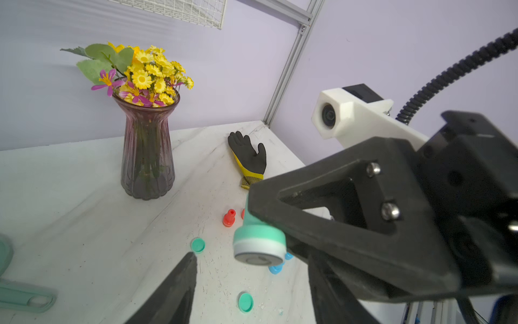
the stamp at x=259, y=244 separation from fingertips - 1.8 centimetres
